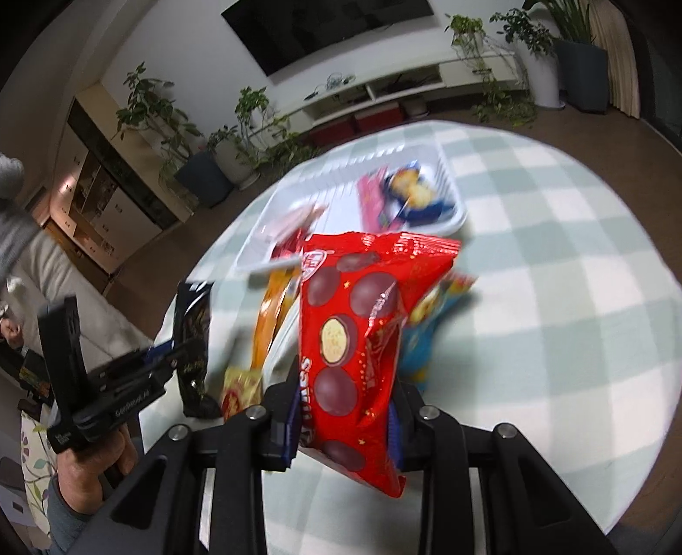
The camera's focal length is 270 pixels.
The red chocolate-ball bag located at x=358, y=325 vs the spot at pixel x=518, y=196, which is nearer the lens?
The red chocolate-ball bag located at x=358, y=325
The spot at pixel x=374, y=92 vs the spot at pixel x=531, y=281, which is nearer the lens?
The spot at pixel x=531, y=281
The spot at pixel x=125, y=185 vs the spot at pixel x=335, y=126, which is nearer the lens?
The spot at pixel x=335, y=126
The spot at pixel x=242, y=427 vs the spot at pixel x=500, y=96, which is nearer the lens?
The spot at pixel x=242, y=427
